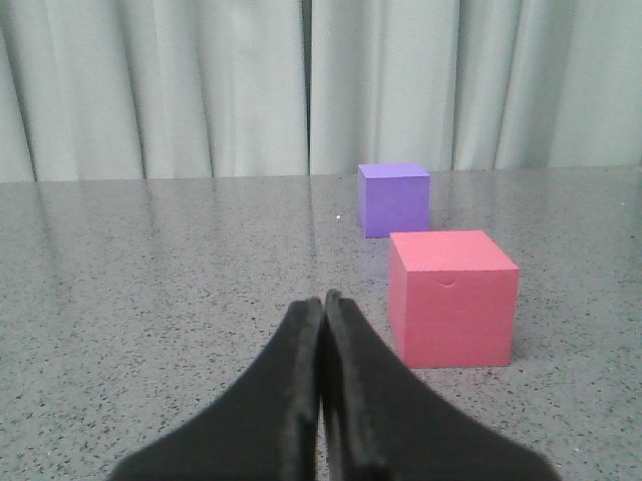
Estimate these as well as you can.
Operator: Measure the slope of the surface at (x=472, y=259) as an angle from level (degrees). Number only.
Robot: 1
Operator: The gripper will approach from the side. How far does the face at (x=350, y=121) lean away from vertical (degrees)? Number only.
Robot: 1
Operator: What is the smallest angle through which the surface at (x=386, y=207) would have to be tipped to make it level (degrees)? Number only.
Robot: 90
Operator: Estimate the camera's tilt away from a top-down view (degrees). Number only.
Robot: 69
